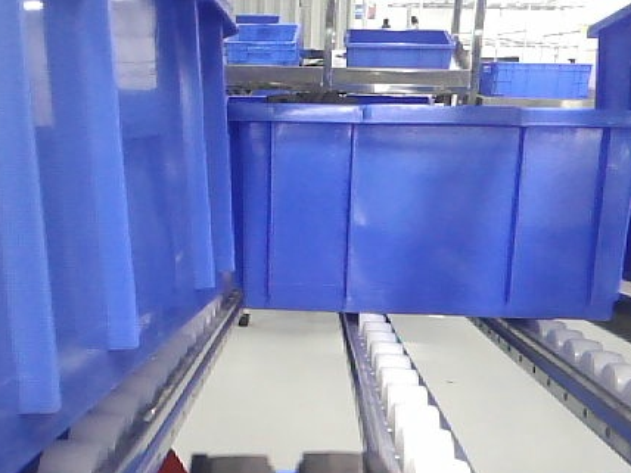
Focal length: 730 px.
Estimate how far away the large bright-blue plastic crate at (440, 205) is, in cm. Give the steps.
Physical size: about 17.0 cm
Opposite edges: (437, 311), (443, 107)
Apparent size = sqrt((443 - 437)^2 + (311 - 107)^2) = 204 px
Depth = focal length * physical size / apparent size = 730 * 17.0 / 204 = 60.8 cm
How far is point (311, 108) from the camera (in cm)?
59.7
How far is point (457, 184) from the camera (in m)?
0.60
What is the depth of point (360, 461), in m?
0.10
